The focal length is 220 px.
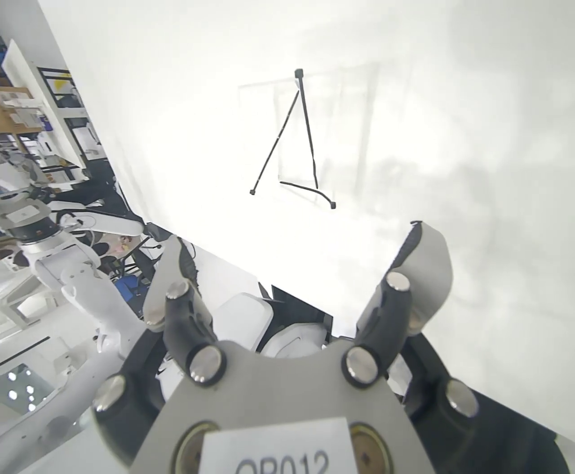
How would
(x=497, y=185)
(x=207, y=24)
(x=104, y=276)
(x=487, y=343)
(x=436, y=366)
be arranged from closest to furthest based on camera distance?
(x=436, y=366) < (x=497, y=185) < (x=487, y=343) < (x=207, y=24) < (x=104, y=276)

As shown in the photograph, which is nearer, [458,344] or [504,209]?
[504,209]

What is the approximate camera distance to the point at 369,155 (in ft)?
0.547

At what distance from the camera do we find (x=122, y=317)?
1.941 feet

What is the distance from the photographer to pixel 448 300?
176mm

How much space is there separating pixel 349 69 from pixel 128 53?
363mm

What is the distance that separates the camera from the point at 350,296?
242 mm

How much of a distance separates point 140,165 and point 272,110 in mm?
411

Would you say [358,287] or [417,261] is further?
[358,287]

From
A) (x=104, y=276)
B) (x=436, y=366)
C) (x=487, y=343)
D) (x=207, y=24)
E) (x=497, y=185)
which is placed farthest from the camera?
(x=104, y=276)

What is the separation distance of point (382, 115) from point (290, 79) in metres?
0.088

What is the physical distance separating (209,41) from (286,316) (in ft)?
2.104

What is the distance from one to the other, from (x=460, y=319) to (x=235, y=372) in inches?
8.08

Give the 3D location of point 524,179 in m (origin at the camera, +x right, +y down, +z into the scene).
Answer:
(0.139, -0.029, 0.121)

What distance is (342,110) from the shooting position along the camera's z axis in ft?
0.541

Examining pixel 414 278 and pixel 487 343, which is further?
pixel 487 343

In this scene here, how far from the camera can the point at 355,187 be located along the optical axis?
0.607 feet

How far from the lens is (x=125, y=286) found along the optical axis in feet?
7.523

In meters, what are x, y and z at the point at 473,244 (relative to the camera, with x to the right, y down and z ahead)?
(0.133, 0.013, 0.149)

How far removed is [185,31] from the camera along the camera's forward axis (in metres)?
0.223

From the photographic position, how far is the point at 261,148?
0.229 meters

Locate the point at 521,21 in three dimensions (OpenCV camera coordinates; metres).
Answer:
(0.115, -0.103, 0.098)

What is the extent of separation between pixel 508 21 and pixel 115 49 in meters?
0.487
